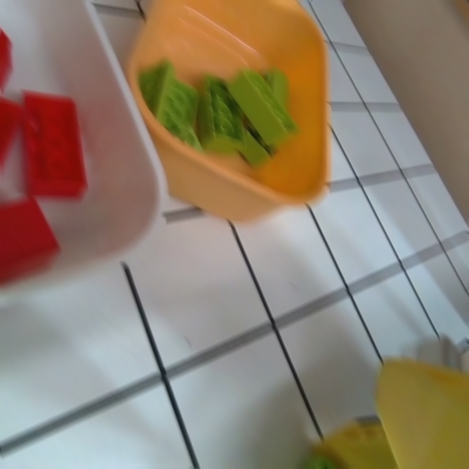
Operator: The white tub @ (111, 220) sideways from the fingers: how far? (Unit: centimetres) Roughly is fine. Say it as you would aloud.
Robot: left four centimetres
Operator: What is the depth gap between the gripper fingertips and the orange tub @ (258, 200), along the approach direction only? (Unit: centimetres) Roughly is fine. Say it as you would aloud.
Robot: seventeen centimetres
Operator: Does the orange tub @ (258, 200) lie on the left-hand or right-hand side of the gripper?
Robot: right
